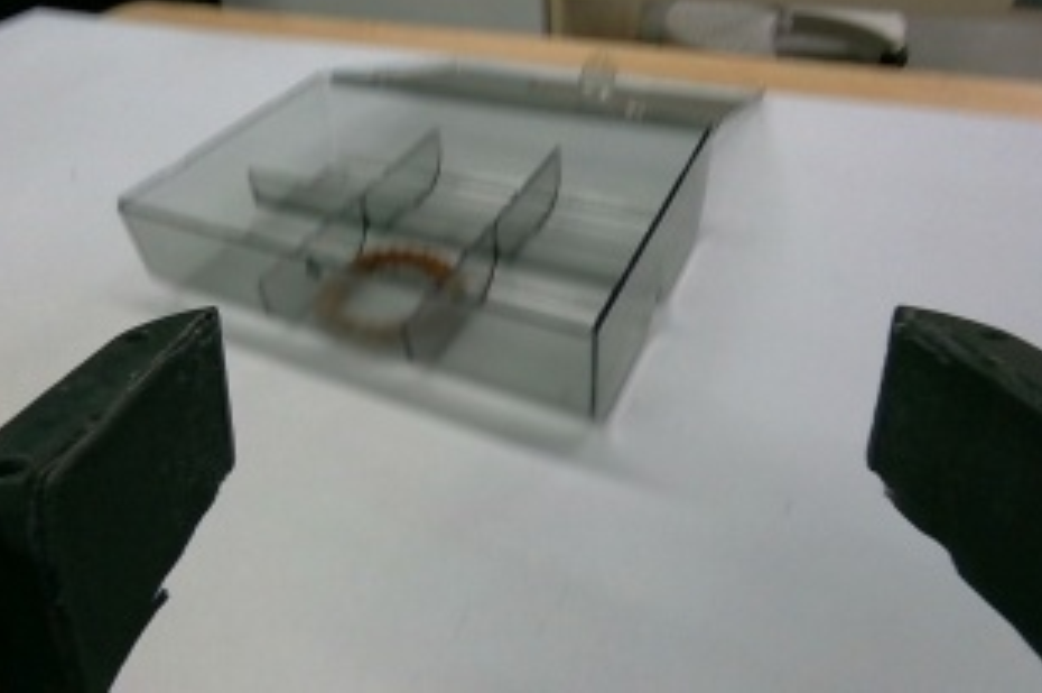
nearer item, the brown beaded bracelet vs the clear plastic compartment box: The brown beaded bracelet
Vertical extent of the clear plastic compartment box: 4.4 cm
